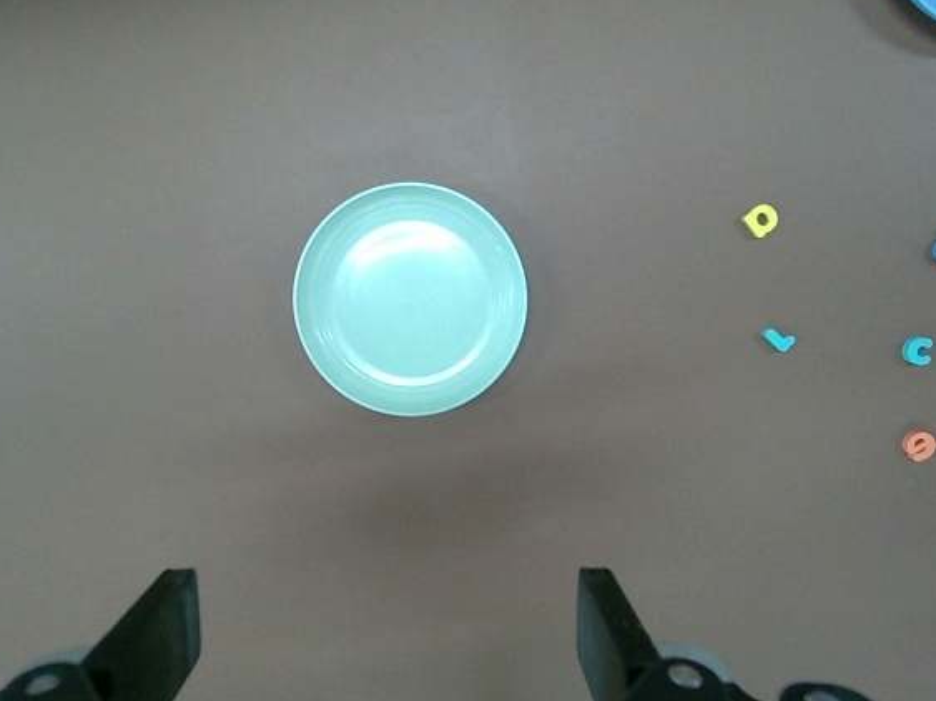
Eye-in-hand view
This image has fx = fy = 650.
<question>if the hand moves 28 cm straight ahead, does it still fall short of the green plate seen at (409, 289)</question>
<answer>Yep.</answer>
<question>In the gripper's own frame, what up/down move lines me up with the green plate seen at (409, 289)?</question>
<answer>Up: 7.0 cm.</answer>
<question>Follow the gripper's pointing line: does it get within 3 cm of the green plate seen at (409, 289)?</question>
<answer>Nope.</answer>
